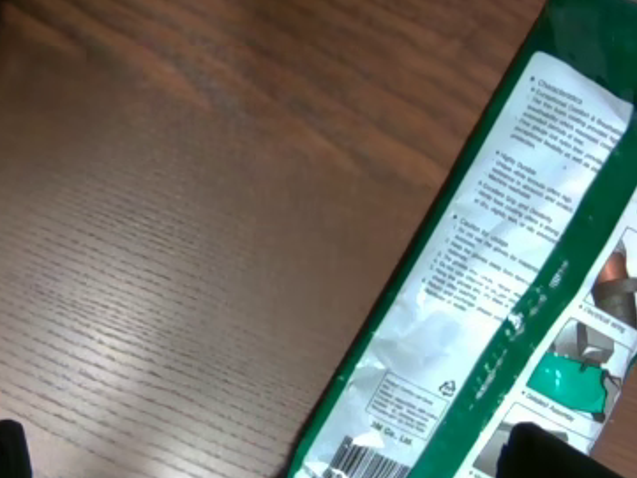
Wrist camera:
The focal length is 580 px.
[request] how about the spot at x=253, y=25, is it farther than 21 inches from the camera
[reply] no
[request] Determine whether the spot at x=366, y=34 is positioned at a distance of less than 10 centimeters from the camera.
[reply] no
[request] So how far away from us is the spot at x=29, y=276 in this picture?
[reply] ~25.5 centimeters
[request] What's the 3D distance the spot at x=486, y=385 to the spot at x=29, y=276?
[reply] ~22.1 centimeters
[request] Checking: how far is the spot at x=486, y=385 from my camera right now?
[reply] ~27.9 centimeters
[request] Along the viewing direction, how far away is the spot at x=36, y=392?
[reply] ~26.5 centimeters
